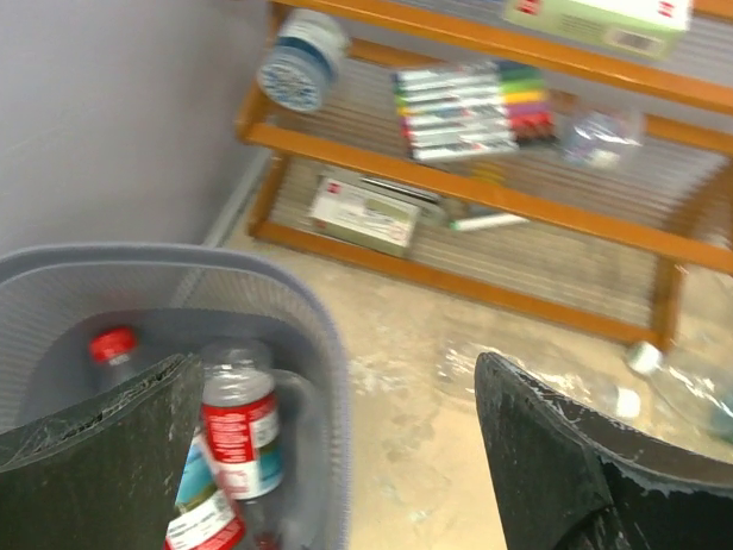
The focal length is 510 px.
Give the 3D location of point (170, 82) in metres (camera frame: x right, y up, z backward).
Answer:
(-0.180, 0.176, -0.468)

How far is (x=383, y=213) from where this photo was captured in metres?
0.573

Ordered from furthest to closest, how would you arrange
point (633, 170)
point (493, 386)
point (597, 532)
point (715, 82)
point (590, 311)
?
1. point (590, 311)
2. point (633, 170)
3. point (715, 82)
4. point (493, 386)
5. point (597, 532)

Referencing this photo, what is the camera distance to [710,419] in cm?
52.5

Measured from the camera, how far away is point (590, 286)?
0.609 m

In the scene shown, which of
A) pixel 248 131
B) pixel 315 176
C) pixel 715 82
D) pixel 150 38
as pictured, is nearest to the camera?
pixel 715 82

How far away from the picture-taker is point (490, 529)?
0.520 m

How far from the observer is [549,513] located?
3.59 inches

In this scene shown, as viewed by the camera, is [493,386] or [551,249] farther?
[551,249]

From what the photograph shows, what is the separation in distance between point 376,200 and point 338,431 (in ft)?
1.129

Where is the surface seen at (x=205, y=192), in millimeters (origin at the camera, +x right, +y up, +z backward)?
(-191, 98, -607)

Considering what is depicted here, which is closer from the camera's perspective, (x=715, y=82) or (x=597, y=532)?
(x=597, y=532)

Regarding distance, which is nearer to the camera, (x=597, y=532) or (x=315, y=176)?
(x=597, y=532)

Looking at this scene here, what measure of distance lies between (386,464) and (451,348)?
0.478ft

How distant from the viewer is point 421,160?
1.538ft

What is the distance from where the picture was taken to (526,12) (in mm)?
351

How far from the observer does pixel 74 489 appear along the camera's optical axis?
8.0 centimetres

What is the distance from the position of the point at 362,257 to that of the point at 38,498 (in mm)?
524

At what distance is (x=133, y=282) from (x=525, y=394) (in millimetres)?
292

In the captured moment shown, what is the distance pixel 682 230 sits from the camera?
22.72 inches

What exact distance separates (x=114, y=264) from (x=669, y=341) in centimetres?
54.8

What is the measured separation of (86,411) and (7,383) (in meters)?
0.311

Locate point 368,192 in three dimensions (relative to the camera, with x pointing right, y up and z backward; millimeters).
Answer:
(2, 93, -582)
